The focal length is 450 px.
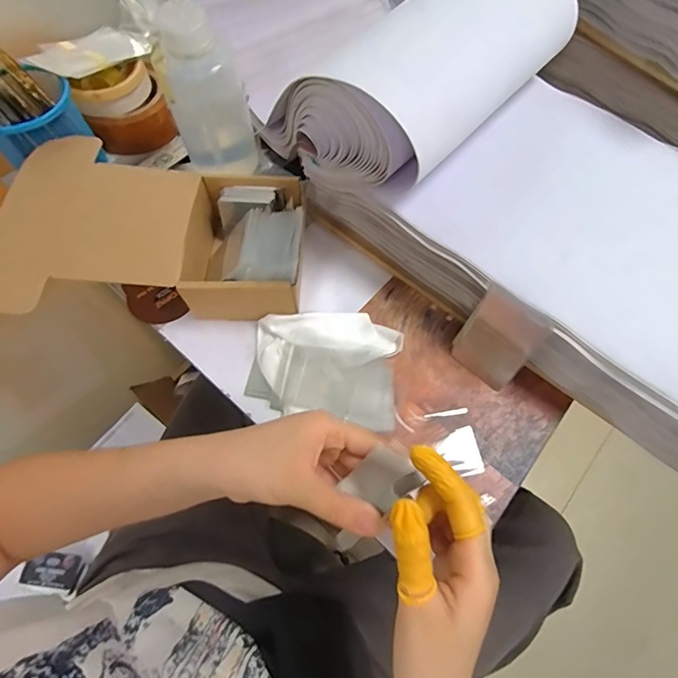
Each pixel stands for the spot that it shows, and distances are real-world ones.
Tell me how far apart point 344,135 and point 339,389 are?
0.694 feet

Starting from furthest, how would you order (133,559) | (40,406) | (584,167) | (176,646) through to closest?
(40,406) > (133,559) > (584,167) > (176,646)

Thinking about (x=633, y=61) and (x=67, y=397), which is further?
(x=67, y=397)

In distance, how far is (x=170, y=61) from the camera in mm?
380

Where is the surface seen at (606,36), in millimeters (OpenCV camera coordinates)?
(281, -318, 436)

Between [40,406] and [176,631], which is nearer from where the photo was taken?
[176,631]

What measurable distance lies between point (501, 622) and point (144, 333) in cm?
84.1

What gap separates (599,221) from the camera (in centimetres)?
39.5

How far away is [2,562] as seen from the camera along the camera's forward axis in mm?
368

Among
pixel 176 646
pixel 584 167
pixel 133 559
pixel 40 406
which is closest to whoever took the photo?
pixel 176 646

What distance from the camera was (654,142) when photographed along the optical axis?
1.365 feet

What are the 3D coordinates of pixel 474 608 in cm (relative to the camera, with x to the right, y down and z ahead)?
(7.6, 14.7, 25.7)

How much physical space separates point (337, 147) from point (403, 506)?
283mm

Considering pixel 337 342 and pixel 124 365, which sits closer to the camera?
pixel 337 342

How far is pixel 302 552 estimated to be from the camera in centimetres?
63.2

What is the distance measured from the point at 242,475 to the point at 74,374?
2.831 ft

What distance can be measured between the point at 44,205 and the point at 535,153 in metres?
0.445

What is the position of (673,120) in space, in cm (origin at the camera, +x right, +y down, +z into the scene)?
(36.1, -23.5, 45.0)

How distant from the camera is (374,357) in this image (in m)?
0.403

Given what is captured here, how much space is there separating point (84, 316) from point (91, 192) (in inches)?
26.44

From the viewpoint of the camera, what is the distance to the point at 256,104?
1.776 ft

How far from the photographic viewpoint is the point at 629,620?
1.073 meters

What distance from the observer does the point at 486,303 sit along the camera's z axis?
36.8 centimetres
